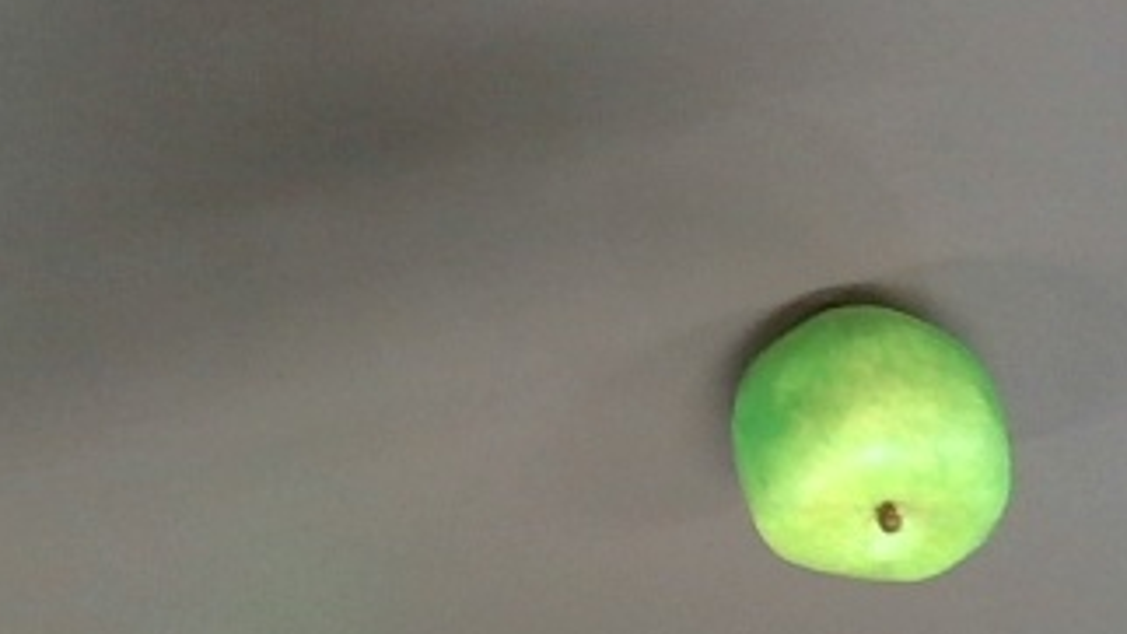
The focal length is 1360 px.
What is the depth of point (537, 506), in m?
0.472
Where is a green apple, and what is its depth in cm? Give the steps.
Pixel: (869, 439)
Edges: (871, 302), (871, 579)
Span in the image = 579 - 302 = 277 px
Actual span: about 8.2 cm
Distance from the camera = focal length * actual span / span in the image = 1360 * 8.2 / 277 = 40.3 cm
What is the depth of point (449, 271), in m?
0.411
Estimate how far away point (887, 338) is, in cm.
38.9
